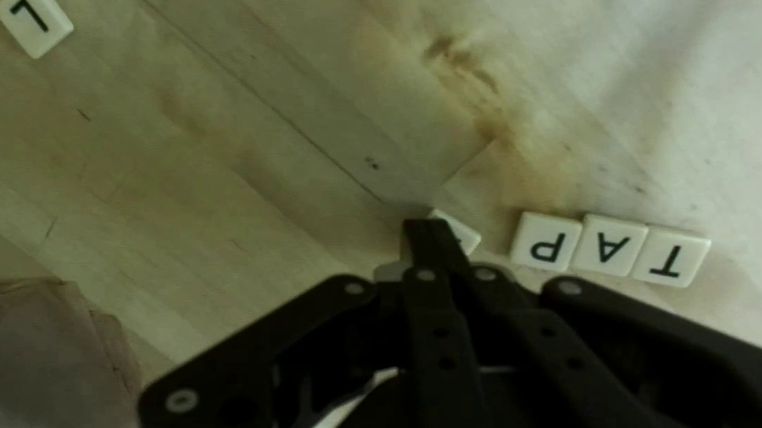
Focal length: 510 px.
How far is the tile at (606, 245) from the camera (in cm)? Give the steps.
Real size ~ 1.8 cm
Edges: (580, 240), (638, 251)
Size in the image = sqrt((638 - 580)**2 + (251 - 240)**2) = 59 px
Depth = focal length * real size / size in the image = 510 * 1.8 / 59 = 15.6 cm
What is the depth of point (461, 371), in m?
0.09
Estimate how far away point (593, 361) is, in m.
0.09
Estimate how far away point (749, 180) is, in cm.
15.1
